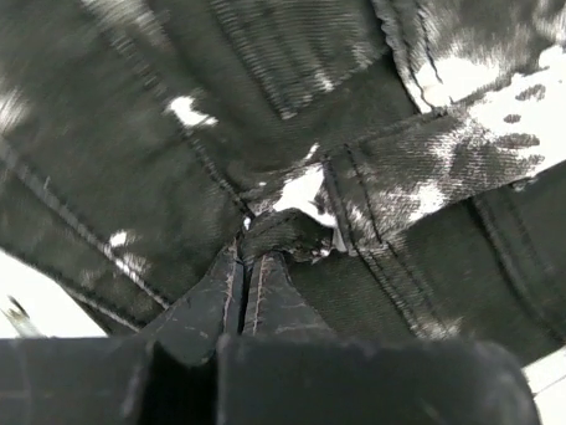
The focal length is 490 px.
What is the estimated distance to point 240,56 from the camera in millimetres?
154

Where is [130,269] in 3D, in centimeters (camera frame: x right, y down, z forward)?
(-5.2, 1.9, 16.6)

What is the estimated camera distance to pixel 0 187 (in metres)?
0.160

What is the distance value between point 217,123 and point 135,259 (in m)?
0.054

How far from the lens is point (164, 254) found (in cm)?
16.5

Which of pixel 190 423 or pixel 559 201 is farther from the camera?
pixel 559 201

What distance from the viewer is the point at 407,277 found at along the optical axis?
17.8 centimetres

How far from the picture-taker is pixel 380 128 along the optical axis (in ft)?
0.534

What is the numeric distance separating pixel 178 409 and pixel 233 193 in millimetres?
117

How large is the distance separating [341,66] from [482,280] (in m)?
0.094

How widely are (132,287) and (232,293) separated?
77mm

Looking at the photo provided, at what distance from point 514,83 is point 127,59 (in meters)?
0.129

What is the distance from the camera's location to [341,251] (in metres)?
0.167

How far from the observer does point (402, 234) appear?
0.173 m

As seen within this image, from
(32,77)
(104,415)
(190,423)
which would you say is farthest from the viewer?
(32,77)

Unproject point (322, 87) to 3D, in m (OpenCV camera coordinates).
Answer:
(0.013, -0.041, 0.158)

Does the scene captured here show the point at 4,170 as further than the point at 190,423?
Yes

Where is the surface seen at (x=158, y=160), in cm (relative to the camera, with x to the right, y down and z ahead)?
(-4.1, -1.7, 16.1)

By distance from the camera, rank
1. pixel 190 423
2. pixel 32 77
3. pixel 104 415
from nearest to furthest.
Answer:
pixel 104 415, pixel 190 423, pixel 32 77

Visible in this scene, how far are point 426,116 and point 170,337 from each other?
0.119 meters

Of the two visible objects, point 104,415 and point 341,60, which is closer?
point 104,415

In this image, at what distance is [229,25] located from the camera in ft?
0.499

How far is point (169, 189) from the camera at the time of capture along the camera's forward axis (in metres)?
0.162
